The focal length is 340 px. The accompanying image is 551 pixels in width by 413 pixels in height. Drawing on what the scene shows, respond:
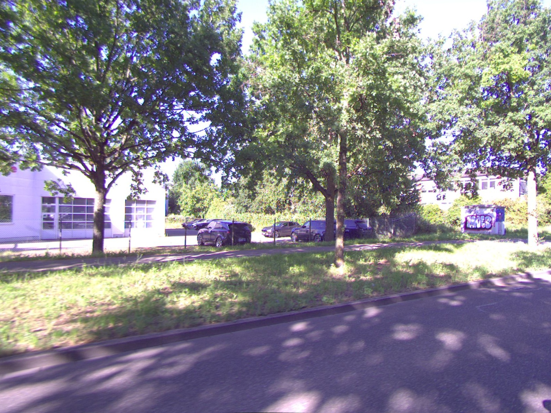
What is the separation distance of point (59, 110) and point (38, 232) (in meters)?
24.0

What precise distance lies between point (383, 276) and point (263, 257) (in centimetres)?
359

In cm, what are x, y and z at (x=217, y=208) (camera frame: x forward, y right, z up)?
(5892, -1012, -33)

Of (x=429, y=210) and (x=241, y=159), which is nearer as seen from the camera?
(x=241, y=159)

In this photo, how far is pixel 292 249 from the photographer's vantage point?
13.3 m

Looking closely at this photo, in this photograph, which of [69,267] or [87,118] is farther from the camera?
[87,118]

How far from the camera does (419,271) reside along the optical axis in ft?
27.1

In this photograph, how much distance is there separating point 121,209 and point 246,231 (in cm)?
1642

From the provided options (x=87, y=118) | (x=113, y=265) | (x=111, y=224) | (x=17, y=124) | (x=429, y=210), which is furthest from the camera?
(x=429, y=210)

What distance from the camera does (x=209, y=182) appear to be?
6408cm

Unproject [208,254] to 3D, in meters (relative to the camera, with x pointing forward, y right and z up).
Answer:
(11.21, -2.22, -1.55)

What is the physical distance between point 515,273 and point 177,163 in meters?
70.3

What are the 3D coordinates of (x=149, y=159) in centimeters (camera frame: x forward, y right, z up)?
(1423, -532, 192)

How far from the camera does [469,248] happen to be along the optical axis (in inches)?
554

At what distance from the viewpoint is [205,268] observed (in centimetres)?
828

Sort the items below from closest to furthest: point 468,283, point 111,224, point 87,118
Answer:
point 468,283 < point 87,118 < point 111,224

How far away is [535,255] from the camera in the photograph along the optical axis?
12.0 m

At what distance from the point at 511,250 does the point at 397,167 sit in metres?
6.40

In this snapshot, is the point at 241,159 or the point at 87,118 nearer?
the point at 87,118

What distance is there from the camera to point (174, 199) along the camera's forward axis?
2480 inches

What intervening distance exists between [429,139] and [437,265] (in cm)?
1241

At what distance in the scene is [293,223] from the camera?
2212cm

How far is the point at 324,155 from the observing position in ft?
53.8
